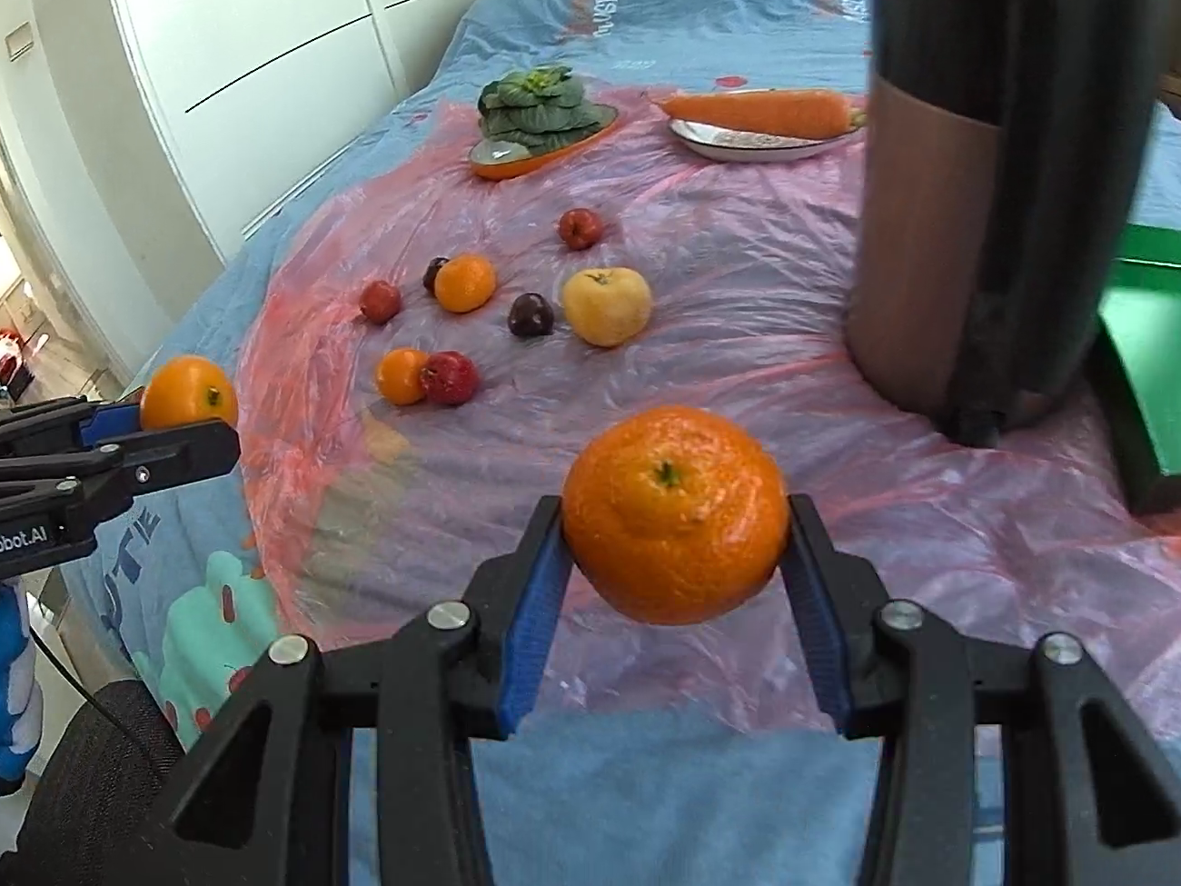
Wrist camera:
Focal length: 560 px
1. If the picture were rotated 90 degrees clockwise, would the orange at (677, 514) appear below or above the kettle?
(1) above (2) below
(1)
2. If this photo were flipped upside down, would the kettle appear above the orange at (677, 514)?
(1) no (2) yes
(1)
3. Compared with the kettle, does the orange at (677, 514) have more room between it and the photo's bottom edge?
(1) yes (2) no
(2)
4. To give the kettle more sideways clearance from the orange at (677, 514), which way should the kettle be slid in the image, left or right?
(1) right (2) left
(1)
